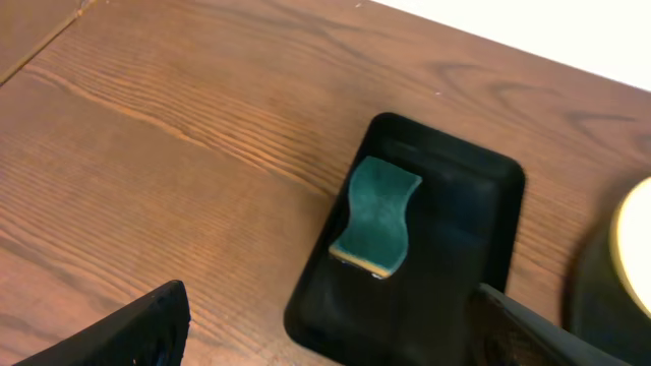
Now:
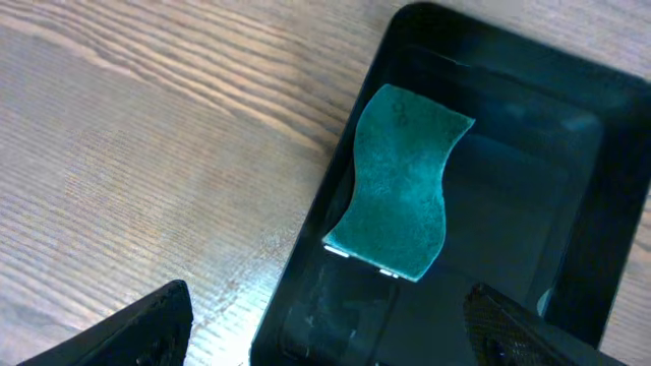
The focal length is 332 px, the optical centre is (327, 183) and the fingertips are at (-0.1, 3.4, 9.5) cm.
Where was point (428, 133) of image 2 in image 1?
[394, 184]
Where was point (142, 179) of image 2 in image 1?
[205, 211]
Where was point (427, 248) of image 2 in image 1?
[397, 252]
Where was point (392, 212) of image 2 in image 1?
[374, 230]
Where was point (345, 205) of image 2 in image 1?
[344, 225]
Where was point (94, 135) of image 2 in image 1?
[174, 182]
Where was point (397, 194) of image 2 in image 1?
[377, 219]
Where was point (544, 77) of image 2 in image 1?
[461, 157]
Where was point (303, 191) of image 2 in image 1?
[315, 222]
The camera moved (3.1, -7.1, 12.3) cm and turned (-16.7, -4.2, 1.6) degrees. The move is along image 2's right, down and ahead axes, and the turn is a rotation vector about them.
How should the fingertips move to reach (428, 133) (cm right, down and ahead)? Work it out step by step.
Same point in image 1: (394, 184)
Lens distortion: small
Corrected for the turn = (394, 184) rotated by (16.7, 4.2, -1.6) degrees = (422, 81)
Parallax in y = 81 − 133 = -52 px
Pixels from centre = 81 − 183 = -102 px
Depth = (focal length × move down − pixels from centre × move ahead) ÷ parallax = (332 × (-7.1) − (-102) × 12.3) ÷ (-52) = (-2357.2 − (-1254.6)) ÷ (-52) = -1102.6 ÷ (-52) = 21.2 cm
Right of the camera = (x − centre x) × depth ÷ focal length = (428 − 327) × 21.2 ÷ 332 = 6.4 cm
Down from the camera = (y − centre y) × depth ÷ focal length = (133 − 183) × 21.2 ÷ 332 = -3.2 cm
From the fingertips = (right, down, depth) − fingertips = (6.4, -3.2, 21.2) − (-0.1, 3.4, 9.5) = (6.5, -6.6, 11.7) cm
Would closing now pinch that exact spot? no
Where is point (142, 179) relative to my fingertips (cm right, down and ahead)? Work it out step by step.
Same point in image 1: (205, 211)
Lens distortion: small
Corrected for the turn = (205, 211) rotated by (16.7, 4.2, -1.6) degrees = (230, 117)
Parallax in x = 230 − 142 = 88 px
Pixels from centre = 230 − 327 = -97 px
Depth = (focal length × move right − pixels from centre × move ahead) ÷ parallax = (332 × 3.1 − (-97) × 12.3) ÷ 88 = (1029.2 − (-1193.1)) ÷ 88 = 2222.3 ÷ 88 = 25.3 cm
Right of the camera ≈ -14.3 cm
Down from the camera ≈ -0.3 cm
From the fingertips = (right, down, depth) − fingertips = (-14.3, -0.3, 25.3) − (-0.1, 3.4, 9.5) = (-14.2, -3.7, 15.8) cm
Would closing now pinch that exact spot? no
